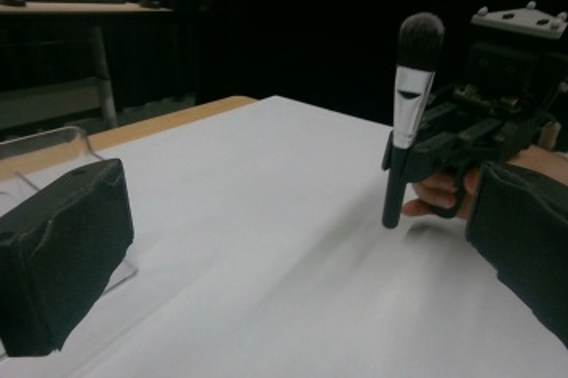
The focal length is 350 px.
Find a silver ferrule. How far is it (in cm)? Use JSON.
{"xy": [413, 79], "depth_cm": 17.1}
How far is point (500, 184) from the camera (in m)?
0.079
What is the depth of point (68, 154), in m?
0.235
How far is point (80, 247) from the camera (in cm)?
6.3
